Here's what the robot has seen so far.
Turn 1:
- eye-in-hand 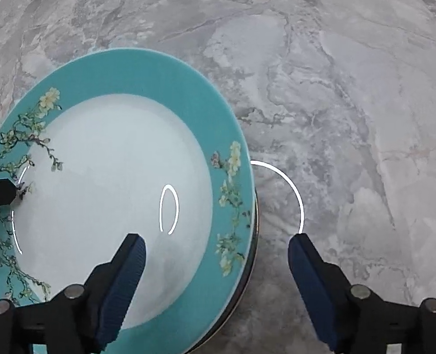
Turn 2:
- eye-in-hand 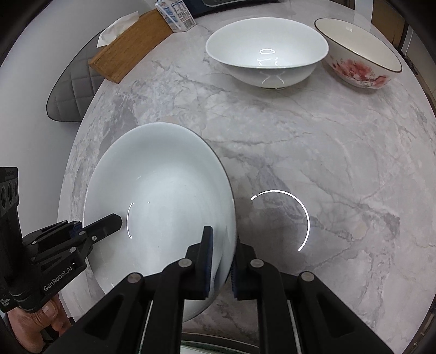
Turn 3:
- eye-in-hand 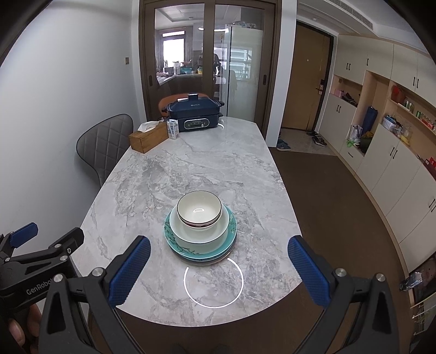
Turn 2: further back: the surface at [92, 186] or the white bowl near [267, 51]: the white bowl near [267, 51]
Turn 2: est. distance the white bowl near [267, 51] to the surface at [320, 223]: 23 centimeters
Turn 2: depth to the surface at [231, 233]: 8 centimeters
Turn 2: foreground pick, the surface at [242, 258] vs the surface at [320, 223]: the surface at [242, 258]
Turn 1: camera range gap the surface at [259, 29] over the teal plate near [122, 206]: 4 centimeters
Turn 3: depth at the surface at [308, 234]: 129 centimeters
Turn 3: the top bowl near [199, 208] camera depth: 43 centimeters
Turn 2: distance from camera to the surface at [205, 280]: 7 centimeters
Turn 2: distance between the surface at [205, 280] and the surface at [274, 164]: 11 centimeters
